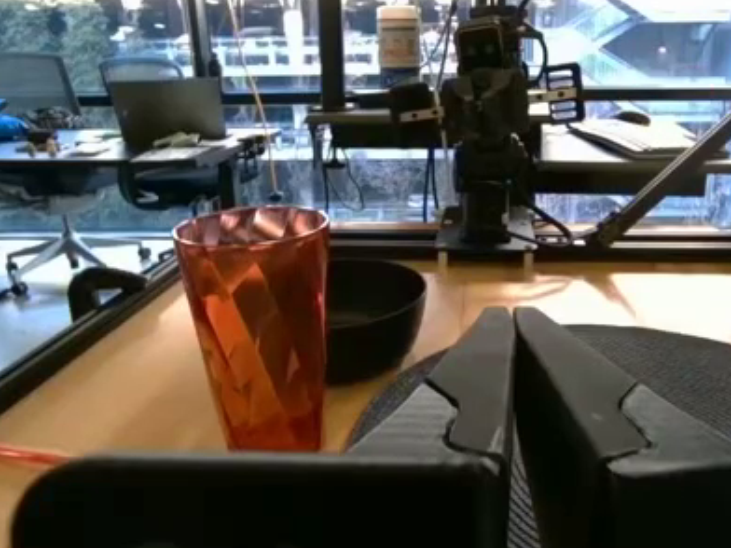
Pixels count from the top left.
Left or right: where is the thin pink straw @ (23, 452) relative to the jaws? Left
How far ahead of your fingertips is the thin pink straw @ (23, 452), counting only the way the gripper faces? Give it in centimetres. 22.9 cm
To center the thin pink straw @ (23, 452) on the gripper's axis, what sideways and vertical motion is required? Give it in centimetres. Left 29.6 cm / down 22.1 cm
